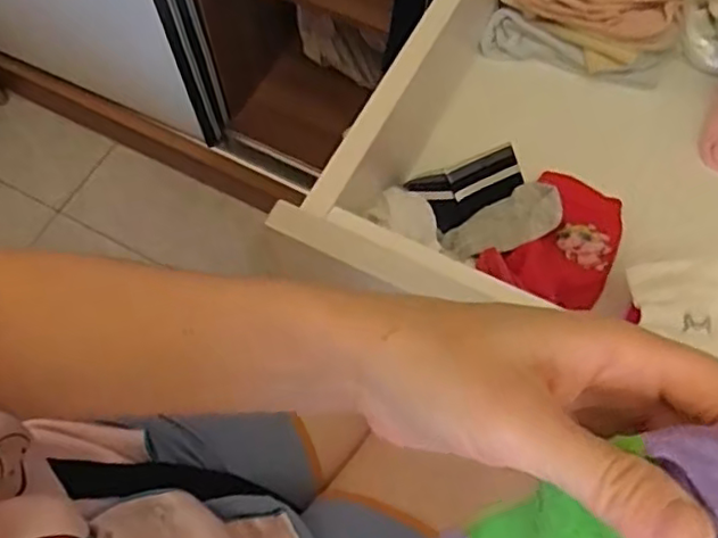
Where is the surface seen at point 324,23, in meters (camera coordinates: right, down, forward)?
(-0.061, -0.441, 1.231)

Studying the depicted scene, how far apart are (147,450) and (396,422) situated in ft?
0.963

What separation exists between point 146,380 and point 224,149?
1.029m

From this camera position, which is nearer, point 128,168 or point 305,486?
point 305,486

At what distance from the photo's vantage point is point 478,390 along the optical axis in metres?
0.207

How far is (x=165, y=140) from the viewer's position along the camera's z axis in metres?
1.296

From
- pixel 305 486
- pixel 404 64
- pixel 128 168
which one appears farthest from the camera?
pixel 128 168

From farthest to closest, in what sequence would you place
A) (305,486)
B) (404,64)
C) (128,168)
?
(128,168)
(305,486)
(404,64)

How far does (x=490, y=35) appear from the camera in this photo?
62.1cm

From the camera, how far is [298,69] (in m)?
1.338

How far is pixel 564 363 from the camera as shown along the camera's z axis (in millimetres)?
213

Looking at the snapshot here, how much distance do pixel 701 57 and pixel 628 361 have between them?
51.1 cm

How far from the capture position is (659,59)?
0.610 metres

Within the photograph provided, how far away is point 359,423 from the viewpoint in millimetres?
540

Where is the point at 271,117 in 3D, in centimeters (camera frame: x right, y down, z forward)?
(-17.9, -31.1, 141.5)

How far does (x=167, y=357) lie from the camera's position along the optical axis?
281mm

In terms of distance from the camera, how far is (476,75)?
633 millimetres

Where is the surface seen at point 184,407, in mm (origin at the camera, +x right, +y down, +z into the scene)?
(-72, 57, 293)

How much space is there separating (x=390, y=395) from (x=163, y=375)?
10.8 cm

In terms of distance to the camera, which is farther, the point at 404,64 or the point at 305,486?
the point at 305,486

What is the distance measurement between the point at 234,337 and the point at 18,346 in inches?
4.40

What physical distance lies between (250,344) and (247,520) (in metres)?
0.269
